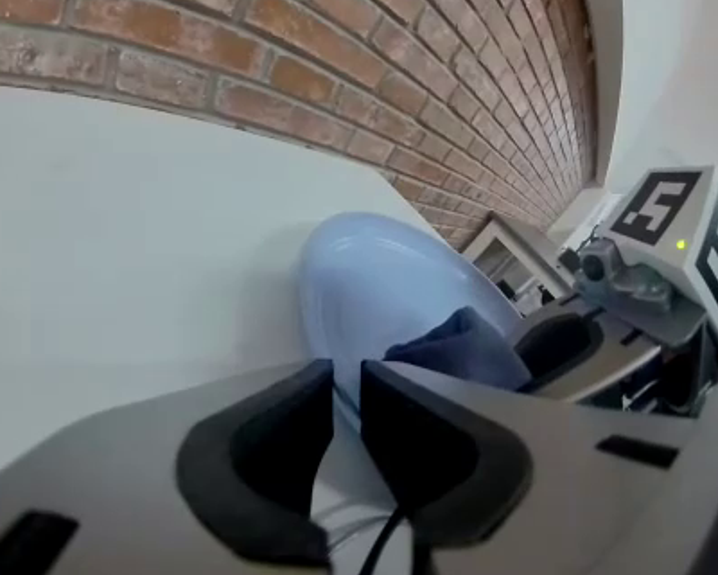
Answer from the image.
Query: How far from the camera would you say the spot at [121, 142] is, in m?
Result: ~0.176m.
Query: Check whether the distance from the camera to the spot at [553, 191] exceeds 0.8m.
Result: Yes.
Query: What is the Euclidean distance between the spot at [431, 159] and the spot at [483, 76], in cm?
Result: ~22.4cm.
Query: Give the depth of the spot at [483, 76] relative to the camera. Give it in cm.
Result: ~44.5cm.
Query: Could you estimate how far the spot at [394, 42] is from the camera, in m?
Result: ~0.308m.
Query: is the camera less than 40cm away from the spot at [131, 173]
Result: Yes.
